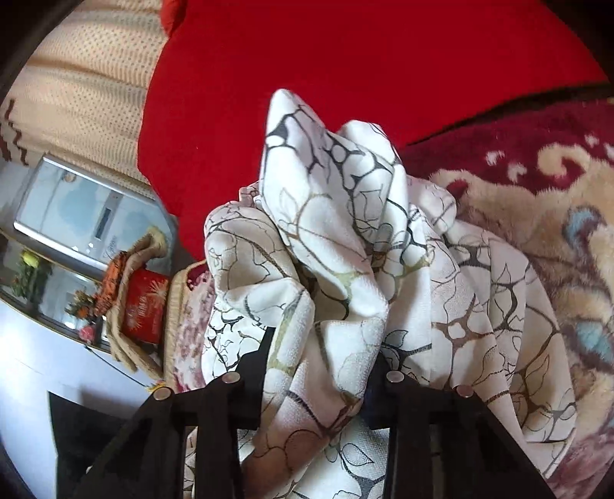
camera depth of pixel (173, 115): 0.396 m.
distance between the white patterned garment near (345, 238) and pixel (383, 276): 0.035 m.
pixel (140, 391) camera range: 1.036 m.
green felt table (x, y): Not in this picture.
